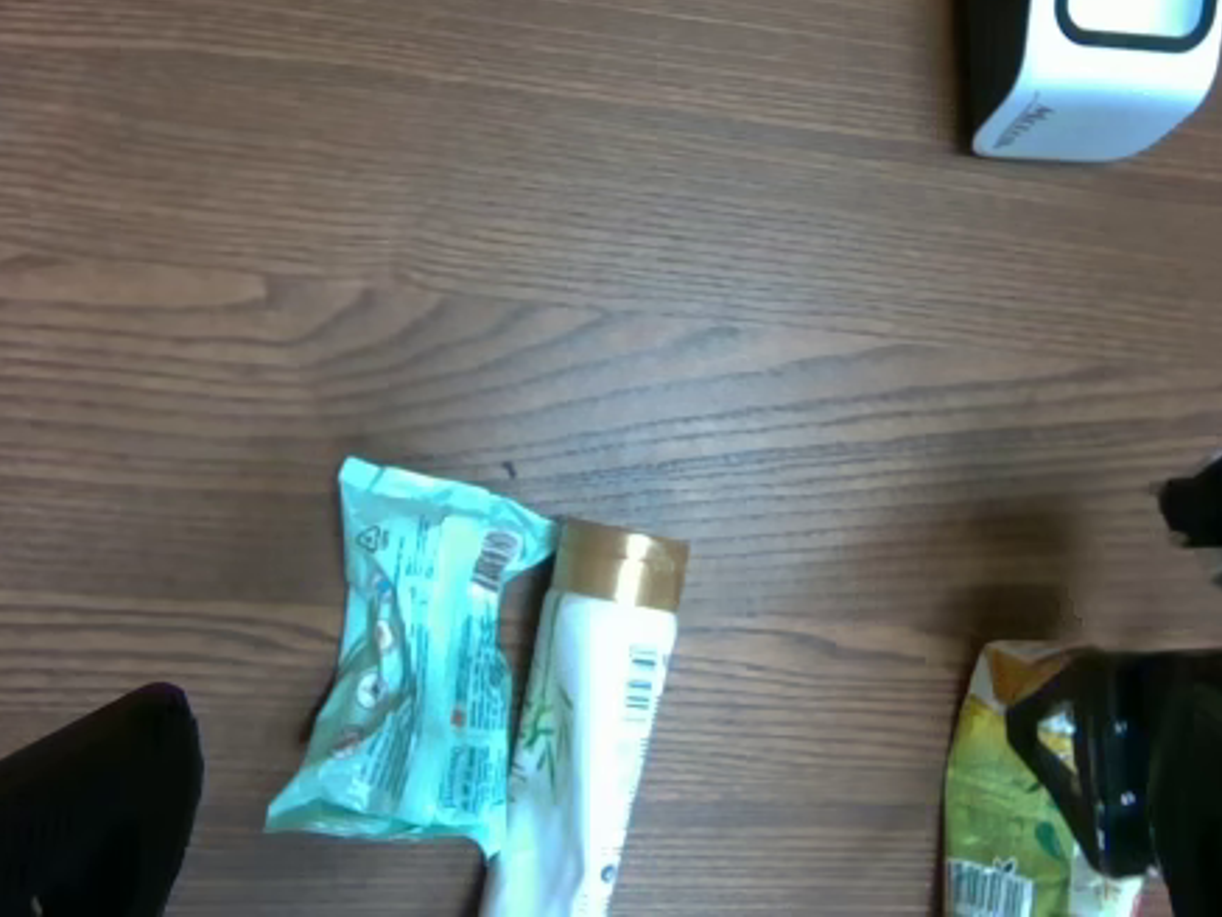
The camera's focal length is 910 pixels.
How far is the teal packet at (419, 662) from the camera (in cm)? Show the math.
Actual size ≈ 12.2 cm
Opposite edges: (382, 838), (457, 485)
Size in the image = √((457 − 382)² + (838 − 485)²) = 361 px
Distance from the camera = focal length × actual size / size in the image = 910 × 12.2 / 361 = 30.8 cm
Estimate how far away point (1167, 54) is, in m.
0.359
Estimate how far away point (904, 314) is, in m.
0.394
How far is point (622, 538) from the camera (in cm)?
31.7
